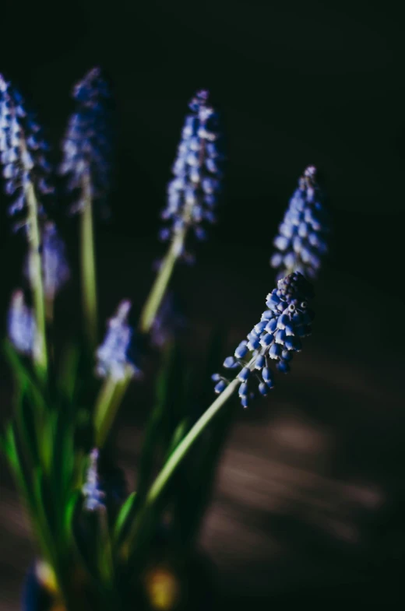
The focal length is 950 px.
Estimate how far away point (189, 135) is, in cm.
25.9
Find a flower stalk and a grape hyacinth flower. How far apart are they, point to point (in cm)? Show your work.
Flower stalk: at (36, 281), depth ≈ 27.6 cm
Grape hyacinth flower: at (88, 177), depth ≈ 28.1 cm
Gap across the image ≈ 3.4 cm
Depth gap = 28.1 − 27.6 = 0.5 cm
Total distance = √(gap across the image² + depth gap²) = √(3.4² + 0.5²) = 3.4 cm
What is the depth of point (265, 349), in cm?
23.5
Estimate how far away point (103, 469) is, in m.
0.274
